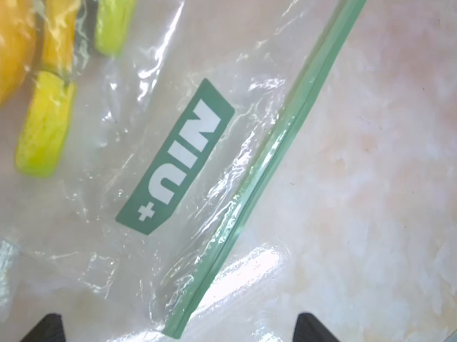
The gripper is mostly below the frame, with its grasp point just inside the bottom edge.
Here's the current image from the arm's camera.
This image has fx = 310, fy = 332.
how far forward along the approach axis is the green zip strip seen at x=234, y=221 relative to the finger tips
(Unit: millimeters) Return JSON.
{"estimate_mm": 72}
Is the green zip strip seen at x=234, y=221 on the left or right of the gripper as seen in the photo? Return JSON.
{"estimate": "right"}
